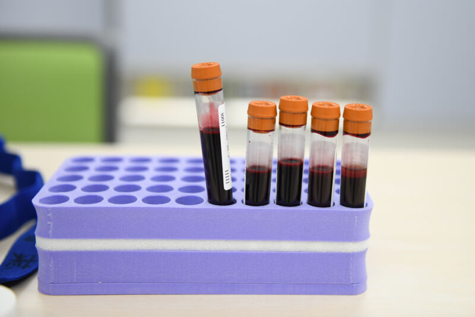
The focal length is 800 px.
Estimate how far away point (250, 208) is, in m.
0.425
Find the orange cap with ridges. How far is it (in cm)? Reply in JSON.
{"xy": [206, 77], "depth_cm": 41.5}
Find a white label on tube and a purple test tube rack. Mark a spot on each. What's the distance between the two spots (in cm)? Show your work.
White label on tube: pixel (224, 148), depth ≈ 43.3 cm
Purple test tube rack: pixel (189, 235), depth ≈ 42.5 cm
Difference in the image plane ≈ 4.9 cm
Depth difference = 43.3 - 42.5 = 0.8 cm
Straight-line distance = √(difference in the image plane² + depth difference²) = √(4.9² + 0.8²) = 5.0 cm
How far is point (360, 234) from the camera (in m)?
0.428
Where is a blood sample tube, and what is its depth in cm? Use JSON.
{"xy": [212, 131], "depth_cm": 42.9}
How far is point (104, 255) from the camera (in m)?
0.425
